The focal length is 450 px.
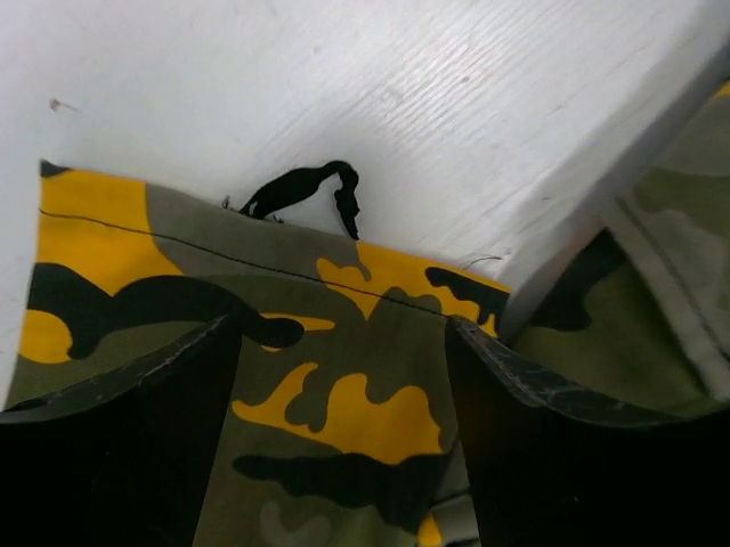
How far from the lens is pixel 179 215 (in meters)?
0.171

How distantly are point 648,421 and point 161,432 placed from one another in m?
0.090

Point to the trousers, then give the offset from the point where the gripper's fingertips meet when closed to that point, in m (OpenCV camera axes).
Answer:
(342,422), offset (0.000, 0.039, 0.024)

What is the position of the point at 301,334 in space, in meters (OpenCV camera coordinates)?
(-0.021, 0.022, 0.176)

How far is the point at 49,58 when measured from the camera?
0.524 feet

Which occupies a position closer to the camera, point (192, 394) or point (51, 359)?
point (192, 394)

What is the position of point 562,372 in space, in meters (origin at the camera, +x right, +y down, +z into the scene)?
(0.068, 0.031, 0.148)

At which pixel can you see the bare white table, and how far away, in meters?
[376, 80], 0.162 meters

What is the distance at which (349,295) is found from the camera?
17.7 centimetres

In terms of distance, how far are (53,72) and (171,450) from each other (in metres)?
0.146

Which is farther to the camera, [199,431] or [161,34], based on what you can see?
[161,34]

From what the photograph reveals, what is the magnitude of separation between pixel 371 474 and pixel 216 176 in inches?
5.05

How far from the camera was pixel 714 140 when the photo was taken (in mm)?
136

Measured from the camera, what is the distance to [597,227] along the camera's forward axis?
17.7 cm

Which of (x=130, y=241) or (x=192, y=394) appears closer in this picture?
(x=192, y=394)

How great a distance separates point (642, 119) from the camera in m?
0.166

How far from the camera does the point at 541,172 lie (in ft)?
0.561

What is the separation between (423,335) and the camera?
175 millimetres

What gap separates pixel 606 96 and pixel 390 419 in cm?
14.6
